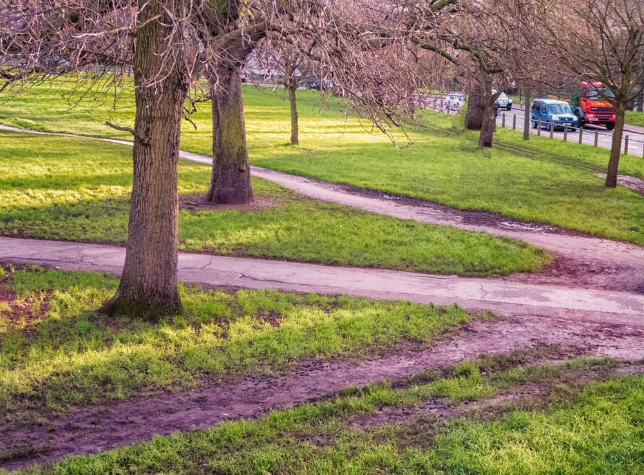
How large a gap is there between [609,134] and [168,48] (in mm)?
35092

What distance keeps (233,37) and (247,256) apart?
4317mm

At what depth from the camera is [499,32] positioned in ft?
39.4

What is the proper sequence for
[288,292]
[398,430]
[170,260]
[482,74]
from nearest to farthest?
1. [398,430]
2. [170,260]
3. [288,292]
4. [482,74]

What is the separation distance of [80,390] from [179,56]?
12.0 feet

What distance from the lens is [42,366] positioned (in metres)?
5.63

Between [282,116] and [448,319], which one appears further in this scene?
[282,116]

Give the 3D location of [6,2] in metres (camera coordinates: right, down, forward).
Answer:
(-3.76, -2.79, 6.66)

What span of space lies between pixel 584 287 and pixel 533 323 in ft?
7.86

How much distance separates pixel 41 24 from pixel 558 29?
14865 millimetres

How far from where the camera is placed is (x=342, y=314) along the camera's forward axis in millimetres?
7371

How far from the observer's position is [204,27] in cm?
617

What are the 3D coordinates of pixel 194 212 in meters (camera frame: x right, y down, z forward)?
(-2.92, -0.57, 12.77)

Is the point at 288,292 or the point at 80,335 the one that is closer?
the point at 80,335

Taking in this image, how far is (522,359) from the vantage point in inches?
249

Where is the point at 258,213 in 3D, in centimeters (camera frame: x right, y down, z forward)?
(-147, -57, 1294)

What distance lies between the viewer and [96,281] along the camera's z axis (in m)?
8.12

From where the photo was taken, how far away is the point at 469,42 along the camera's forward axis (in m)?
10.5

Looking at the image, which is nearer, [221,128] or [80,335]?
[80,335]

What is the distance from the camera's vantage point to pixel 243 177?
1370 cm

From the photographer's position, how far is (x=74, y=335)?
6.39 meters

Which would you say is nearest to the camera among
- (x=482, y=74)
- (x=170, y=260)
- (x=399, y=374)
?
(x=399, y=374)

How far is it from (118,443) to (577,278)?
8093 mm
